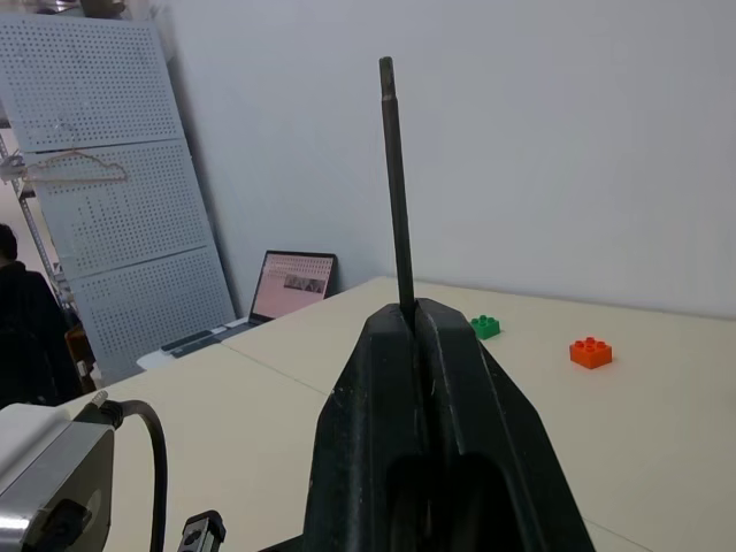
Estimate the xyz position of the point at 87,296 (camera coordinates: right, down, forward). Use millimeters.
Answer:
(-832, 60, 1358)

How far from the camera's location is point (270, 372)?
663 millimetres

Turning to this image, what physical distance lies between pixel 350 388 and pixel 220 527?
13.7 cm

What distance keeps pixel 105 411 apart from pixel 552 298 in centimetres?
68.0

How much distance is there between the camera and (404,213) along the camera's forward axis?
0.314ft

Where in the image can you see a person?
[17, 312]

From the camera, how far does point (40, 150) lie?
127.1 centimetres

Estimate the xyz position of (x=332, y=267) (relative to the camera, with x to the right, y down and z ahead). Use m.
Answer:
(-0.076, -0.022, 1.123)

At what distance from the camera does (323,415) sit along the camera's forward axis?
67mm

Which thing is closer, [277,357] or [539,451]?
[539,451]

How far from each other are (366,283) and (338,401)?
919mm

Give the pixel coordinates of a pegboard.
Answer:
(105,173)

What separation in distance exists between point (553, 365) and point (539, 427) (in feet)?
1.655

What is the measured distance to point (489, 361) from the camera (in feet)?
0.237

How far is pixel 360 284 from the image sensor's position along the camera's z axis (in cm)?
98.5

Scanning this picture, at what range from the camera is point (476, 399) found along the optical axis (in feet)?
0.211

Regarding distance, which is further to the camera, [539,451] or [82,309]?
[82,309]

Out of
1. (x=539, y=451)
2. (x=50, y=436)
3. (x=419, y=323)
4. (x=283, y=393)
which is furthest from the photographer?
(x=283, y=393)

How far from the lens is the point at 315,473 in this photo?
2.37 inches
